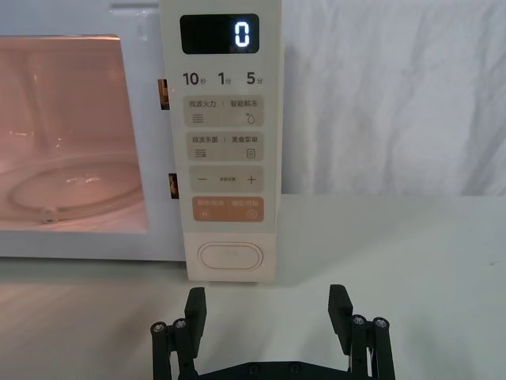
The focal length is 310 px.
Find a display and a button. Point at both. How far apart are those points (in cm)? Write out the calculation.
Display: at (206, 33), depth ≈ 20.8 cm
Button: at (232, 256), depth ≈ 27.6 cm
Offset across the image ≈ 16.4 cm
Depth offset = 27.6 − 20.8 = 6.8 cm
Total distance = √(offset across the image² + depth offset²) = √(16.4² + 6.8²) = 17.8 cm
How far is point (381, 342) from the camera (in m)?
0.138
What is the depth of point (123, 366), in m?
0.222
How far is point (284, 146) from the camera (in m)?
0.566
